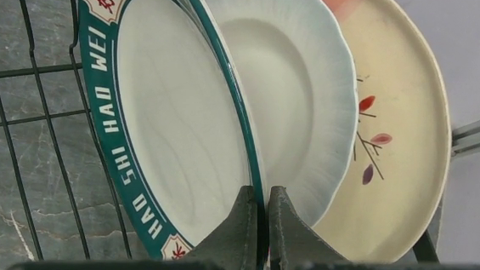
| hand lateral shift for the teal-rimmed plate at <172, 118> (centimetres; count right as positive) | -5.3 |
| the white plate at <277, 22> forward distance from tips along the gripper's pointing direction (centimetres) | 11.2 |
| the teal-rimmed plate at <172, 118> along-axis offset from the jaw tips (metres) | 0.064 |
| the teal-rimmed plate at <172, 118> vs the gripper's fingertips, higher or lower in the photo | higher |
